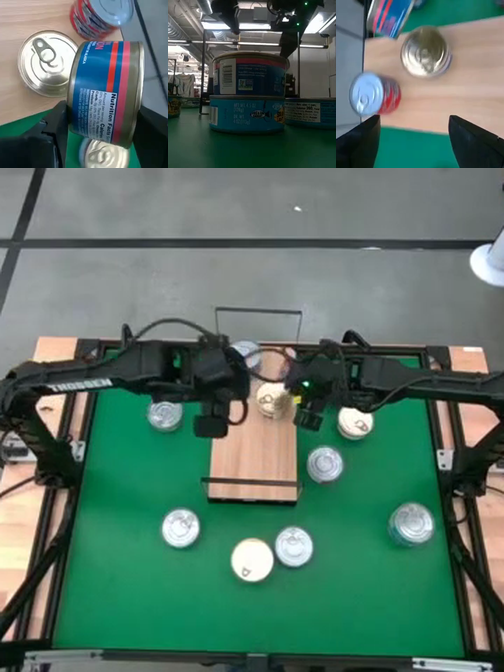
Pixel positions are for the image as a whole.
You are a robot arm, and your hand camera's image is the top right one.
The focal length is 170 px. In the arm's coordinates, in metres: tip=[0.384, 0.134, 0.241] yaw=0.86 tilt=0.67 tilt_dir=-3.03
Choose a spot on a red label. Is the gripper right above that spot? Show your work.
Red label: at (390, 96)
Where the gripper would land: (466, 115)
Error right in the picture ≈ -0.124 m
Error up in the picture ≈ 0.033 m
Picture right, in the arm's axes = (cos(yaw), sin(yaw)) = (cos(0.86), sin(0.86)) = (0.652, 0.758)
Picture up, in the arm's axes = (-sin(yaw), cos(yaw)) = (-0.758, 0.652)
Move = error right × picture right + error up × picture up = -0.124 × (0.652, 0.758) + 0.033 × (-0.758, 0.652) = (-0.106, -0.072) m
Goal = tip + move = (0.384, 0.134) + (-0.106, -0.072) = (0.278, 0.062) m
Distance to move = √((-0.106)² + (-0.072)²) = 0.128 m
Lined up (within 0.02 m)? 0.128 ≥ 0.02, so no
